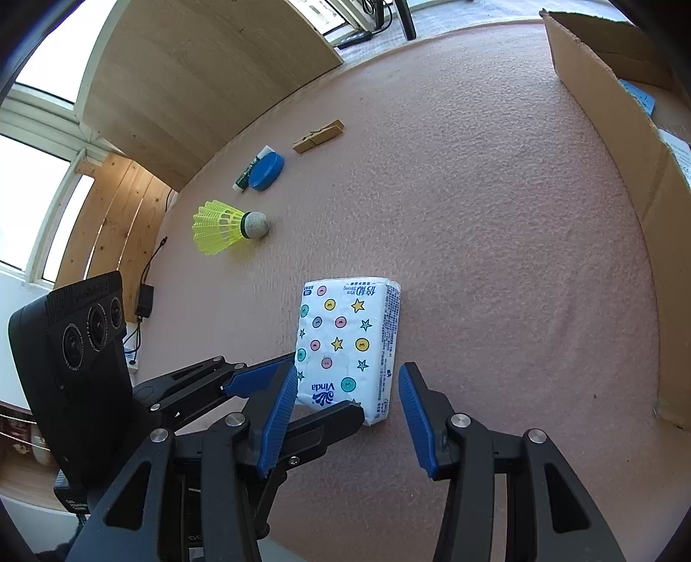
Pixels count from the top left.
Camera distance of point (x=396, y=466)? -> 12.6 centimetres
Compute the norm of the vector from the tissue pack seen at (x=348, y=346) to the pink tabletop seen at (x=497, y=216). -> 10.8 centimetres
what depth is the pink tabletop seen at (x=497, y=216) at -> 12.6 centimetres
